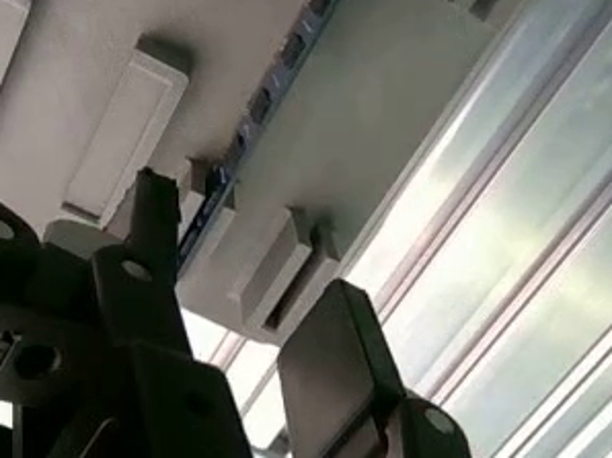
Tell me the distance between the camera and pixel (187,268). [metres] Round it. Return JSON. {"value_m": 0.25}
Is pixel (545,319) more in the foreground than pixel (161,292)? Return JSON. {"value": false}
If you measured straight from pixel (187,268) to pixel (161,292) with a ruler, what would you get, in metres? Round it. Return JSON. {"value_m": 0.13}
What's the range from the camera to pixel (528,296), in metres? Round it. Return JSON. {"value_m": 0.30}
How far apart, point to point, are pixel (528,296) and pixel (376,77), in metres? Round it. Return JSON. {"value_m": 0.10}
